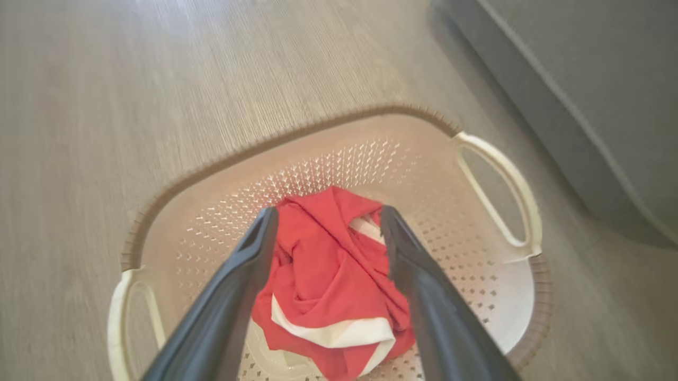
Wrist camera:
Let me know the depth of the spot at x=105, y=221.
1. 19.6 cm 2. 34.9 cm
2
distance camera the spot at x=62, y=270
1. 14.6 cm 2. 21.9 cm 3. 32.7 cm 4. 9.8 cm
3
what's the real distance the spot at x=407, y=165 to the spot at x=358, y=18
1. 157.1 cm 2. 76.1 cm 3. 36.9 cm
3
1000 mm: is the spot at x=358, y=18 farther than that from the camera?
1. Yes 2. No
2
